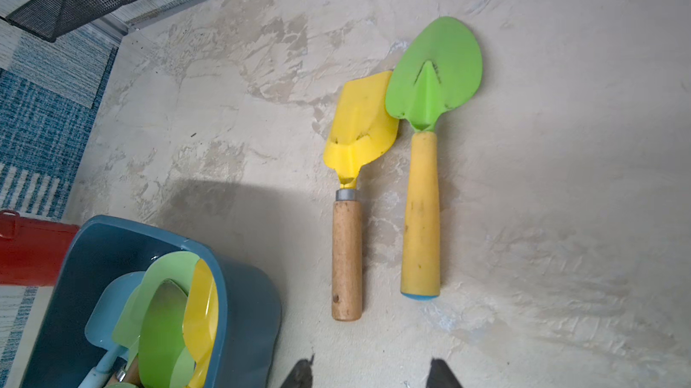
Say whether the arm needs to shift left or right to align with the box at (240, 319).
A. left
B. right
A
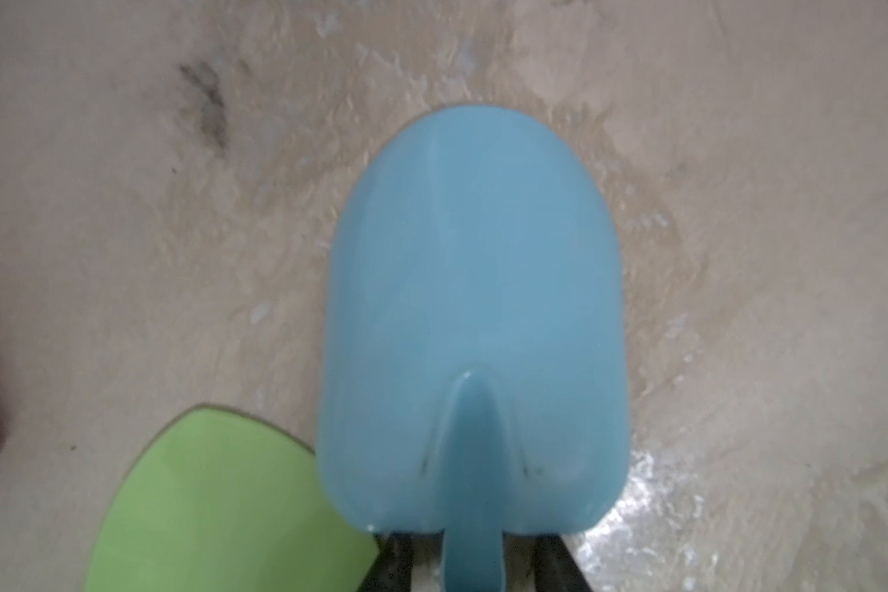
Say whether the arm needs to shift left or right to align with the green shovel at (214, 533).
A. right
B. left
B
